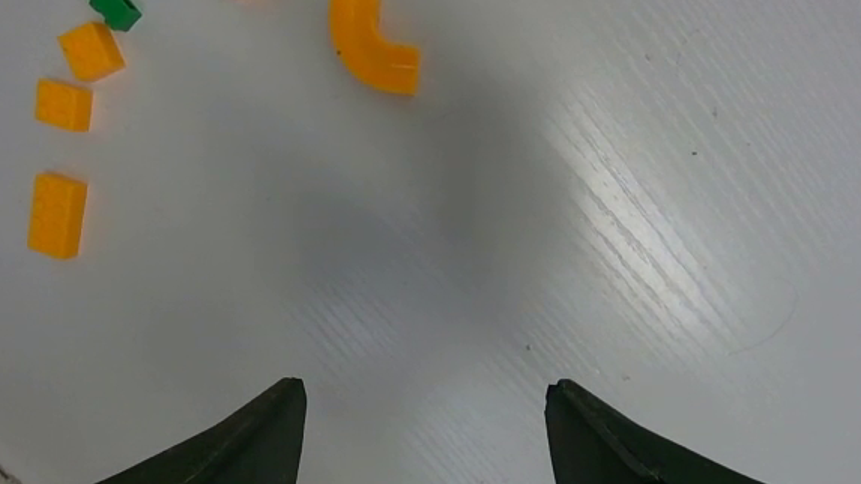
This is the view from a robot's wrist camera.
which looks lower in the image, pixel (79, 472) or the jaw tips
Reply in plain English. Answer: In the image, pixel (79, 472) appears lower than the jaw tips.
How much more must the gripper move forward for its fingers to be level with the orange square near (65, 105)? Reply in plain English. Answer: Still 12.3 centimetres.
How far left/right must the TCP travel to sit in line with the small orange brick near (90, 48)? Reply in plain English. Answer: Probably 12.2 centimetres left.
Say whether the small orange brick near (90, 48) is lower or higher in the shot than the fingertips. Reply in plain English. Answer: The small orange brick near (90, 48) is higher in the shot.
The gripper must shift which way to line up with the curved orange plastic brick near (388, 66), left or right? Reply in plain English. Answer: Confirmed: left.
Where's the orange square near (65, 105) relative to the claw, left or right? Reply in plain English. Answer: Left, judging by the image.
